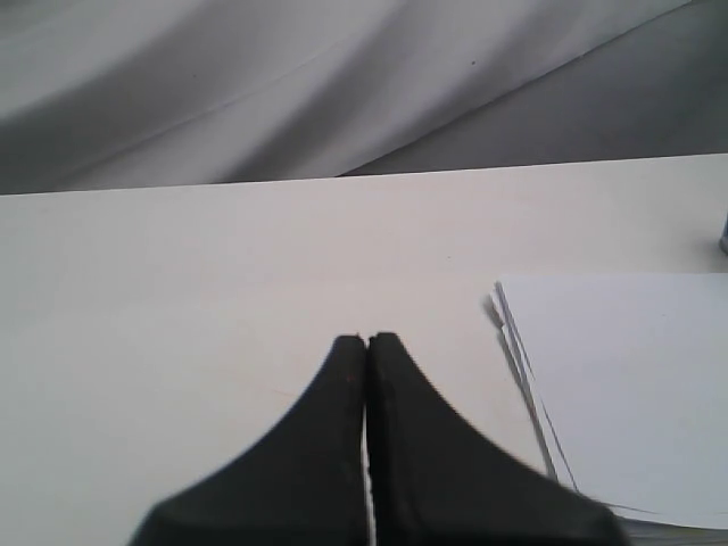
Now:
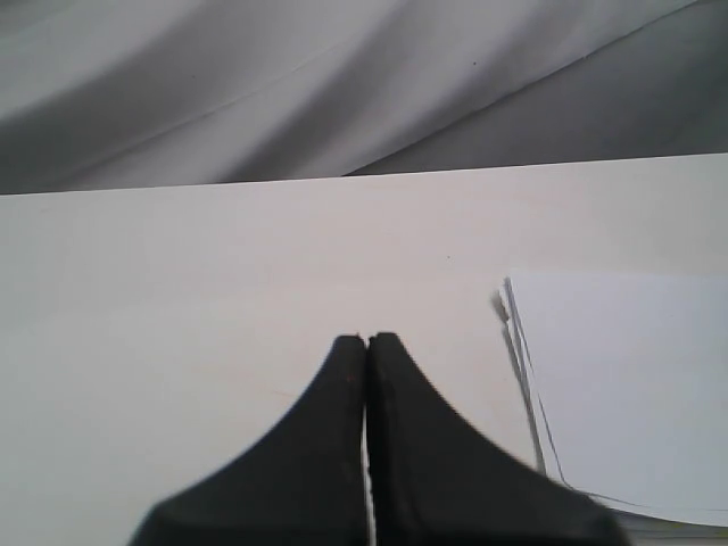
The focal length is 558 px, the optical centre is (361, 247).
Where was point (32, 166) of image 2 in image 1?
[32, 166]
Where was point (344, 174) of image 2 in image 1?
[343, 173]
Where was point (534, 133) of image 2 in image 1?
[532, 132]
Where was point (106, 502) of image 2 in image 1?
[108, 501]
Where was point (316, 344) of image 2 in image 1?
[316, 344]
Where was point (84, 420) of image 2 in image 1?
[86, 420]
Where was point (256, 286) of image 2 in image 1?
[256, 286]
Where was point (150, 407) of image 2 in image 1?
[151, 408]
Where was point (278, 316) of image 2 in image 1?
[277, 317]
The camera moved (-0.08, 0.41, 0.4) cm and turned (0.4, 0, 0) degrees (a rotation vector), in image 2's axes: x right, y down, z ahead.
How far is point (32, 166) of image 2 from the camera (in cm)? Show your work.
Match in image 1: (32, 166)
Lens distortion: small
With the camera's turn undone = (32, 166) rotated by (-0.4, 0, 0) degrees = (32, 170)
Shift in y = 170 - 166 = 4 px, too small to triangulate
Depth ≈ 86.4 cm
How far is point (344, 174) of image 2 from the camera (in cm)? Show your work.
Match in image 1: (343, 173)
Lens distortion: small
With the camera's turn undone = (343, 173) rotated by (-0.4, 0, 0) degrees = (343, 177)
Shift in y = 177 - 174 = 3 px, too small to triangulate
Depth ≈ 99.1 cm
